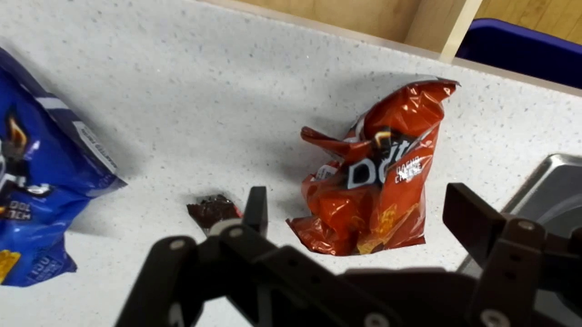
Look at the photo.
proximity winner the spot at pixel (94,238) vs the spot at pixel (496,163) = spot at pixel (496,163)
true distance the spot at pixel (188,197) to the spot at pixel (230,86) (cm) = 10.5
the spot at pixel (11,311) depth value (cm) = 36.2
